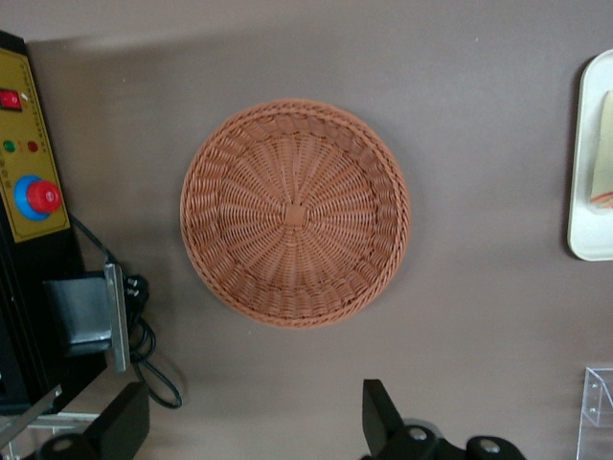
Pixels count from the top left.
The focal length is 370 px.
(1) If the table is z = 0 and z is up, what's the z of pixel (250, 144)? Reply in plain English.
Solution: Its height is 2.2cm.
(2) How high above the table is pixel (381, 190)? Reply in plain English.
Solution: It's 3.4cm up.
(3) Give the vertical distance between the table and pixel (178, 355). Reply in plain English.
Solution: It's 0.0cm up.
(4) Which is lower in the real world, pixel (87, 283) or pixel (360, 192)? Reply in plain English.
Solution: Pixel (360, 192) is lower.
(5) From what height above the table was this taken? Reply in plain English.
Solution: It's 51.2cm up.
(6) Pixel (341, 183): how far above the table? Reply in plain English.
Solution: It's 1.8cm up.
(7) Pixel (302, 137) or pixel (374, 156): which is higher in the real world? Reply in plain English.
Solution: Pixel (374, 156) is higher.
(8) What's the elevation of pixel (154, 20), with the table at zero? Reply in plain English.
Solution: It's 0.0cm up.
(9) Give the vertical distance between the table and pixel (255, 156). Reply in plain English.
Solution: It's 1.7cm up.
